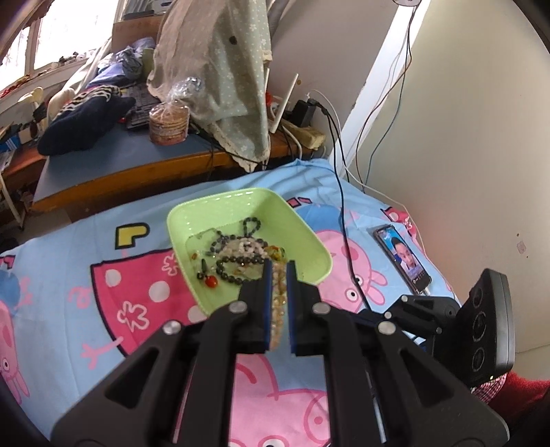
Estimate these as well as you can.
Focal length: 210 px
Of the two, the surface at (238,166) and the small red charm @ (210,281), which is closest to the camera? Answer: The small red charm @ (210,281)
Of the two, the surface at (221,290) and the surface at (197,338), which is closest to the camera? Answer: The surface at (197,338)
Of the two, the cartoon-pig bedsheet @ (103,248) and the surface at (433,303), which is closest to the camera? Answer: The surface at (433,303)
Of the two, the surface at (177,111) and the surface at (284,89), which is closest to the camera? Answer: The surface at (177,111)
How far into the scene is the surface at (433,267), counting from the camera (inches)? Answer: Around 15.3 inches
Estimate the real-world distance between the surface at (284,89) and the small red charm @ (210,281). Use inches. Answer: Around 23.4 inches
